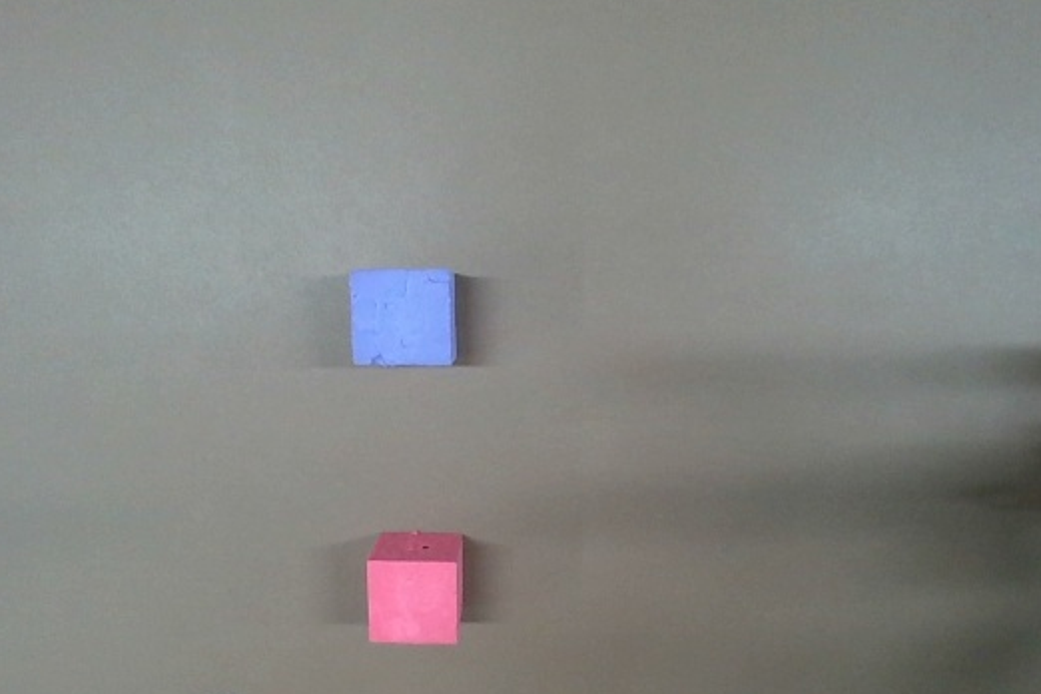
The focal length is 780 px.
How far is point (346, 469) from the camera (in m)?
0.56
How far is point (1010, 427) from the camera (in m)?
0.56
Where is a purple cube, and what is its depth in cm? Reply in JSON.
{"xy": [403, 320], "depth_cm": 47.9}
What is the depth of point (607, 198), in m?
0.52
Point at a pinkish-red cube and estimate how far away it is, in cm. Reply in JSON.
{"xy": [415, 591], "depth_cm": 51.5}
